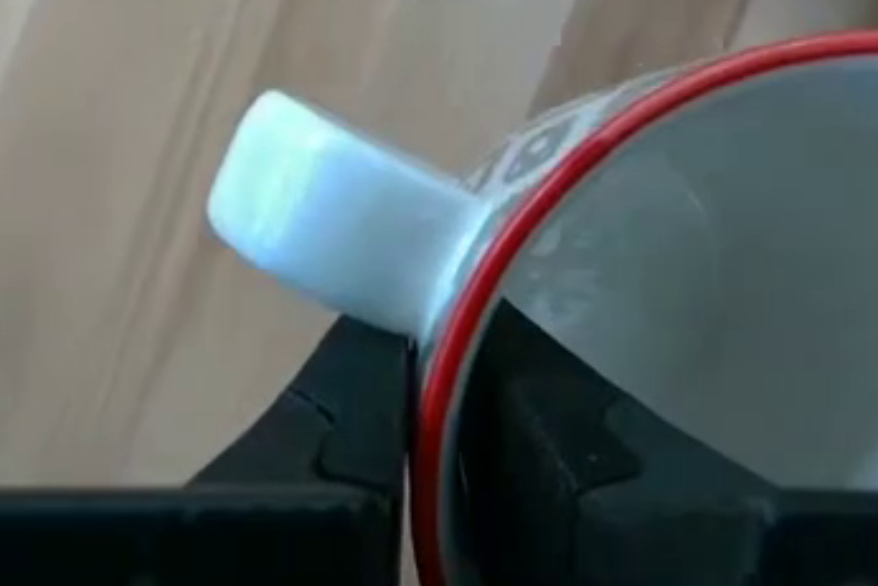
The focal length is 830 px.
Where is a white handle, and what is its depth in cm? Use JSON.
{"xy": [333, 211], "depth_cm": 8.7}
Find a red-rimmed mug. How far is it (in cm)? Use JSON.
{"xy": [828, 229], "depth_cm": 11.6}
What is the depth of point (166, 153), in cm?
22.2
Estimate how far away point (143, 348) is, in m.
0.23
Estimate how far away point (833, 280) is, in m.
0.12
